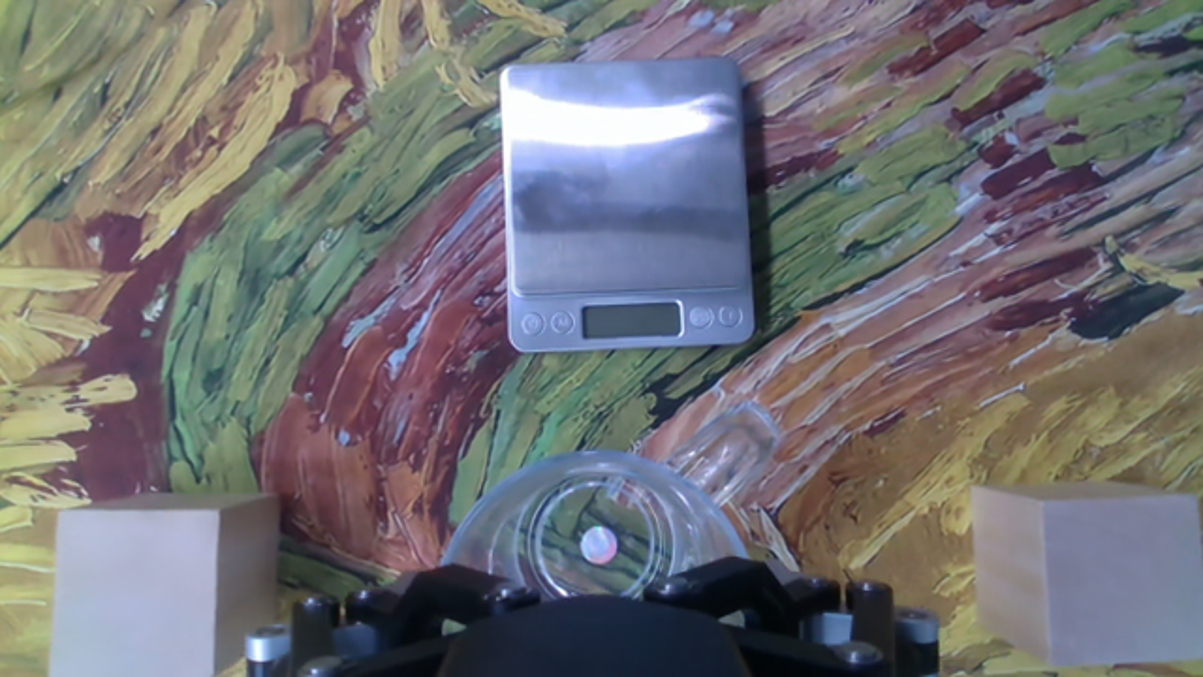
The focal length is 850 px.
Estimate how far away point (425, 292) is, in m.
0.371
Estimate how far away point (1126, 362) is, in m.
0.374
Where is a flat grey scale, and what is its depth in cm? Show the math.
Position in the image: (626, 200)
Opposite edges: (621, 62), (631, 346)
Size in pixels = √((631 − 621)² + (346 − 62)²) = 284 px
Actual size ≈ 12.4 cm
Distance = focal length × actual size / size in pixels = 850 × 12.4 / 284 = 37.1 cm
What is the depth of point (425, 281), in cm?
37.2
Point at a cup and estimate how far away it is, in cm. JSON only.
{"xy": [598, 535], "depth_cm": 35.8}
